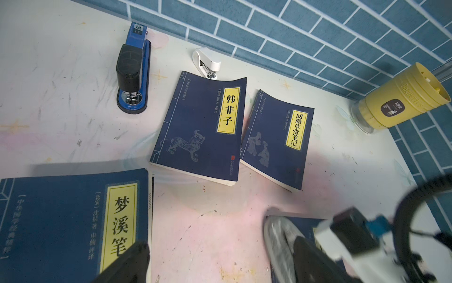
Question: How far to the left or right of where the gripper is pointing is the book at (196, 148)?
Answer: 4 centimetres left

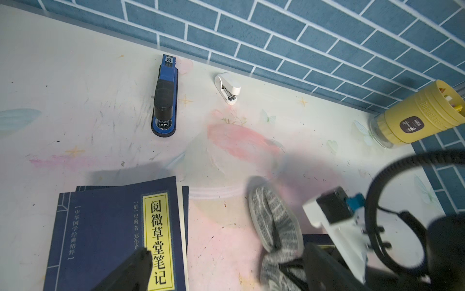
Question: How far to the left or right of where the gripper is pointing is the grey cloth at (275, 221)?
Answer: 8 centimetres right

